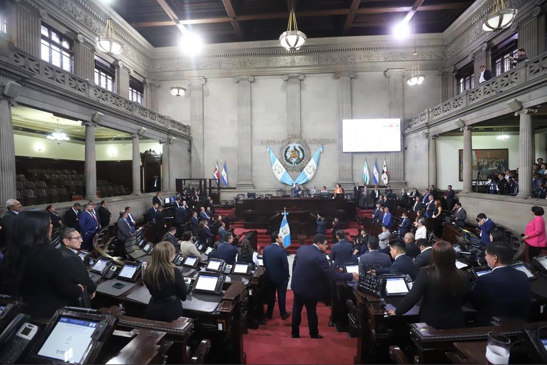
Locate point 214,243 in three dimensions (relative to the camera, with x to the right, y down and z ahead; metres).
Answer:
(-1.95, 2.02, 8.81)

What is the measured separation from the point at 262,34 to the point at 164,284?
18346 mm

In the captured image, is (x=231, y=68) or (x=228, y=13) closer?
(x=228, y=13)

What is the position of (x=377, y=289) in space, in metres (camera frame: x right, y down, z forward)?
(1.24, 1.26, 3.16)

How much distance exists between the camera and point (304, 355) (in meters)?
2.96

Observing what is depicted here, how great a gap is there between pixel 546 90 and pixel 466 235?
501 cm

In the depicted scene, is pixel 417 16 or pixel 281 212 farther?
pixel 417 16

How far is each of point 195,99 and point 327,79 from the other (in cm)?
908

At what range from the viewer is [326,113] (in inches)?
706

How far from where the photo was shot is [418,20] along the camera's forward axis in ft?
52.1

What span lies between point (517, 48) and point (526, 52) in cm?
79

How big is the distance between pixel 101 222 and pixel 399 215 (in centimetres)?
1187

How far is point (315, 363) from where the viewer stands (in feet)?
9.37

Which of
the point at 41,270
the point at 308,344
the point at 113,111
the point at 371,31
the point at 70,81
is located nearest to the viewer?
the point at 41,270

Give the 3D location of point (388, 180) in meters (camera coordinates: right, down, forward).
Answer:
(7.33, -0.11, 17.02)

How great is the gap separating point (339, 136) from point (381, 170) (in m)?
3.49

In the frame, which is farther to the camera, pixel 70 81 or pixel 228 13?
pixel 228 13

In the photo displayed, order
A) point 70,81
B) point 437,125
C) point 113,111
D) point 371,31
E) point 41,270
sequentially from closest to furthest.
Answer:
1. point 41,270
2. point 70,81
3. point 113,111
4. point 437,125
5. point 371,31

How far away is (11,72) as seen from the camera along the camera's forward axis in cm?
728

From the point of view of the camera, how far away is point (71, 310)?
1811mm

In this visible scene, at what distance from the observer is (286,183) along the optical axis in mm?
17797

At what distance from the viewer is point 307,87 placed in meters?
18.0

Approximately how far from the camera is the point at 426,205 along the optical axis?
445 inches
